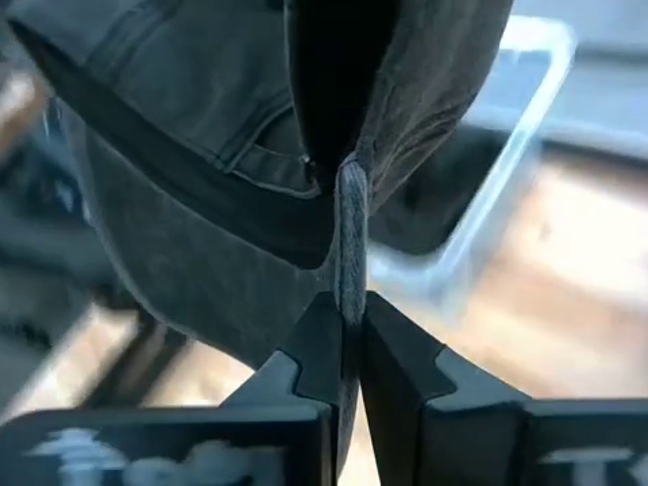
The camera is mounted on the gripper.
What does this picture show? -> A close view from a gripper whose dark jaws are pinching a piece of dark grey fabric, with a blurry clear-sided container and a light wooden surface behind it.
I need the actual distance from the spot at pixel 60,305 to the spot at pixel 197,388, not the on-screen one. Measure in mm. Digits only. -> 1378
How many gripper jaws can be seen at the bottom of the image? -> There are two gripper jaws.
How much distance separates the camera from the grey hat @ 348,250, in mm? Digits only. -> 94
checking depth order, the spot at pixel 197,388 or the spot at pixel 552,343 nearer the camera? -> spot at pixel 552,343
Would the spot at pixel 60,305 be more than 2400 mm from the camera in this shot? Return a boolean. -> False
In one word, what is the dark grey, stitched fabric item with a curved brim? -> Hat
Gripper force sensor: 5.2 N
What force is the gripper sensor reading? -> It reads 5.2 N.
